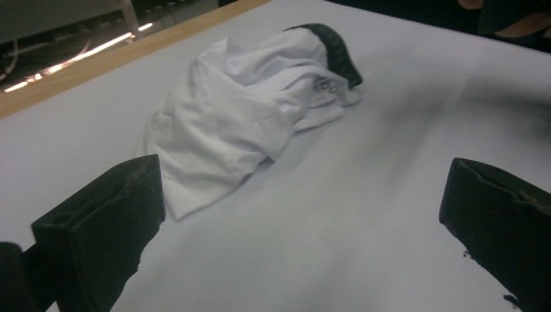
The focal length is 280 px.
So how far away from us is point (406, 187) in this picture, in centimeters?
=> 23.5 centimeters
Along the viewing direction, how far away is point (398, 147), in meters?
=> 0.270 meters
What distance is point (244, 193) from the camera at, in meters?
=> 0.228 meters
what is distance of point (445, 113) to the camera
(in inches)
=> 12.2 inches
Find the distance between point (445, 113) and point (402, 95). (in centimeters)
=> 5.0 centimeters
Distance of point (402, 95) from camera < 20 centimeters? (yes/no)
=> No
